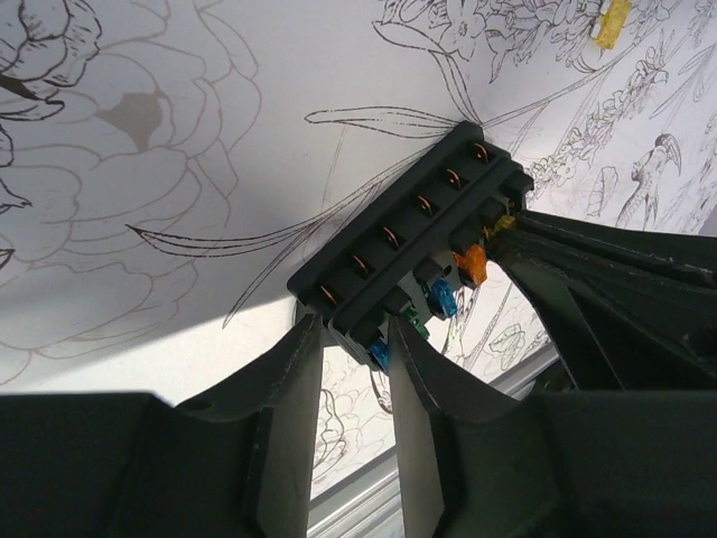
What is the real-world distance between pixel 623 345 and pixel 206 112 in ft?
0.440

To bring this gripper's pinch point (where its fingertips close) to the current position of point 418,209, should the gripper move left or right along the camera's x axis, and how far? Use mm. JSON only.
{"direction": "right", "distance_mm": 28}

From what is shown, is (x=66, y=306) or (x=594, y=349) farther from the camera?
(x=594, y=349)

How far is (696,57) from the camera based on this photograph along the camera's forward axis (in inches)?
10.80

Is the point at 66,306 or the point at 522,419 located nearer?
the point at 522,419

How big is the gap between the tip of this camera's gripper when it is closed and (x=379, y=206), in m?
0.044

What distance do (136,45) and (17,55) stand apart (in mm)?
21

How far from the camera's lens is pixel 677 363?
117 mm

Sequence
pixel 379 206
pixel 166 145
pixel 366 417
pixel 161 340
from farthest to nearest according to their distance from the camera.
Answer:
pixel 366 417, pixel 379 206, pixel 161 340, pixel 166 145

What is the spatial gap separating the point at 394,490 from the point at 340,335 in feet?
0.780

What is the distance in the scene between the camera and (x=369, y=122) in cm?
14.0

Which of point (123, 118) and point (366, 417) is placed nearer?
point (123, 118)

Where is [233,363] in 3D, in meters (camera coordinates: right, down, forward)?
(-0.045, 0.033, 0.157)

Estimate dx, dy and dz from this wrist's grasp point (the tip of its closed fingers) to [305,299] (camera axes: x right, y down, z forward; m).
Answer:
(-0.012, -0.008, 0.003)

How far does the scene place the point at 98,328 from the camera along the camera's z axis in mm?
118

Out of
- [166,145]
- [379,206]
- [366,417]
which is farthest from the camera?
[366,417]

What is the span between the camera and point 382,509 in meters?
0.335

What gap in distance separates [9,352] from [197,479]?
9.3 cm

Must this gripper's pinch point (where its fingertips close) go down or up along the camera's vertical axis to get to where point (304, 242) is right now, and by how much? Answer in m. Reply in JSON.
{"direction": "up", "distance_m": 0.027}

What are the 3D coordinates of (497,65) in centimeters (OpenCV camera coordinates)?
(5.2, -7.7, 16.4)

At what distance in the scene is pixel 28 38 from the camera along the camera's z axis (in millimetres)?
81

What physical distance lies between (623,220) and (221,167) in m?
0.340

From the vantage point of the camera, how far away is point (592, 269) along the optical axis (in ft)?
0.421

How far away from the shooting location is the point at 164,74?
9.7 cm

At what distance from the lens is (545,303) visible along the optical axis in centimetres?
15.5

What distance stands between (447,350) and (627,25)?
0.190 m

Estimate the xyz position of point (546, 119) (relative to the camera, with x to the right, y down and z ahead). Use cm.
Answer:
(8.7, -7.1, 20.4)
